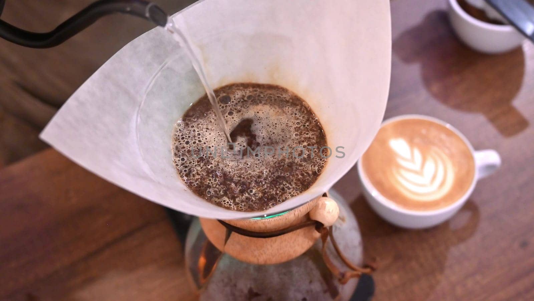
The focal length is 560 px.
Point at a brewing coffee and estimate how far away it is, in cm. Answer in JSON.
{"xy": [255, 149], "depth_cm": 37.0}
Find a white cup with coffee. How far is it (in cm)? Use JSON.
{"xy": [421, 170], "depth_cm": 48.6}
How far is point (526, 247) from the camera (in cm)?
47.0
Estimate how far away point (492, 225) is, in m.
0.48
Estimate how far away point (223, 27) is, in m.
0.36
